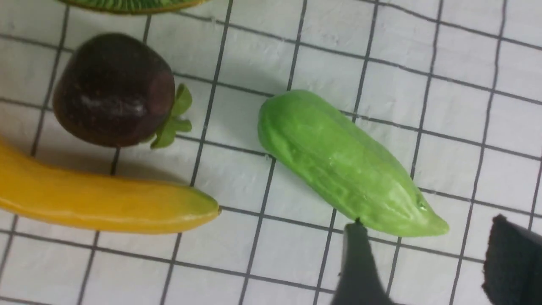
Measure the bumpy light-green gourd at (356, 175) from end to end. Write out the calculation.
Actual span ≈ 12.7 cm
Endpoints: (264, 102), (433, 236)
Span in the image = √((433 − 264)² + (236 − 102)²) = 216 px
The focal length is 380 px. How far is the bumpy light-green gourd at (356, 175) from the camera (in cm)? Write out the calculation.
Depth = focal length × actual span ÷ span in the image = 380 × 12.7 ÷ 216 = 22.3 cm
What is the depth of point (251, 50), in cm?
25.6
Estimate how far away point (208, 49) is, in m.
0.252
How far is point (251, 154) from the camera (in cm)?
25.2
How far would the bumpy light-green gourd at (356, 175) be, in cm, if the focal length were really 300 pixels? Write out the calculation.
Depth = focal length × actual span ÷ span in the image = 300 × 12.7 ÷ 216 = 17.6 cm
